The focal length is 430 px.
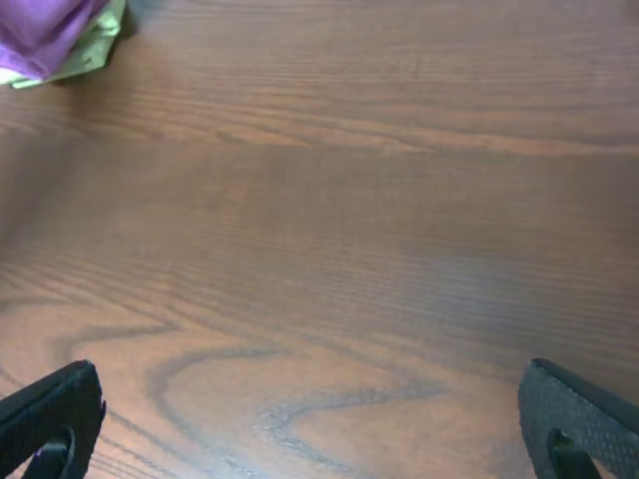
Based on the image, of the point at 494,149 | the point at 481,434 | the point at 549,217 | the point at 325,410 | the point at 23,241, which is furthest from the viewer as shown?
the point at 23,241

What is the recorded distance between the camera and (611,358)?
25.1cm

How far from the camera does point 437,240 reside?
31.2 centimetres

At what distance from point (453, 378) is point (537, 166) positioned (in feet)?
0.549

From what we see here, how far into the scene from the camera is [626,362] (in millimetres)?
249

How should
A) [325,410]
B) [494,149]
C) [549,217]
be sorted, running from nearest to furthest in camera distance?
[325,410]
[549,217]
[494,149]

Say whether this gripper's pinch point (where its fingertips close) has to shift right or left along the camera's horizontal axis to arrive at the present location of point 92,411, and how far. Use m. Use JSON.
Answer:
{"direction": "left", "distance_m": 0.046}

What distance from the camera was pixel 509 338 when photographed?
27.0 cm

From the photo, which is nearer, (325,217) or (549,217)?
(549,217)

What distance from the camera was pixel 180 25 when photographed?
52.6 cm

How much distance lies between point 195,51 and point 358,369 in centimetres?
40.7

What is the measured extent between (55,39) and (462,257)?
0.495 metres

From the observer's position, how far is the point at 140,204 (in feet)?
1.306

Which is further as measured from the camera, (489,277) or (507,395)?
(489,277)

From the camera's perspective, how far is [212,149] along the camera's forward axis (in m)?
0.409

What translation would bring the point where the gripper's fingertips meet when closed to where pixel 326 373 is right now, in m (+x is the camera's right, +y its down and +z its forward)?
(0.008, 0.054, 0.190)

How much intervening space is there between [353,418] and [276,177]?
0.204 m

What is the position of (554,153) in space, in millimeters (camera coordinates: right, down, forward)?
(172, -63, 321)

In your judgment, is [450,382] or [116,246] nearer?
[450,382]

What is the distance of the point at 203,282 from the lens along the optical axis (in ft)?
1.120

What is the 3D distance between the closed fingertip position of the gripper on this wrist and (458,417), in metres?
0.195

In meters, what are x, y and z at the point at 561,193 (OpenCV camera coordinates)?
(0.168, -0.032, 0.306)

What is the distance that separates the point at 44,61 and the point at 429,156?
43.8 centimetres

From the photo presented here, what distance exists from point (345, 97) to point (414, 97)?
0.206ft

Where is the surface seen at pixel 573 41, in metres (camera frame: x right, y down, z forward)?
(0.213, -0.166, 0.366)

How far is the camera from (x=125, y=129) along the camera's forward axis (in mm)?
456

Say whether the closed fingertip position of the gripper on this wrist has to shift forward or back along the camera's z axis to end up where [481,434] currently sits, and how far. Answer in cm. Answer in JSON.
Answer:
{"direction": "forward", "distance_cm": 15.3}
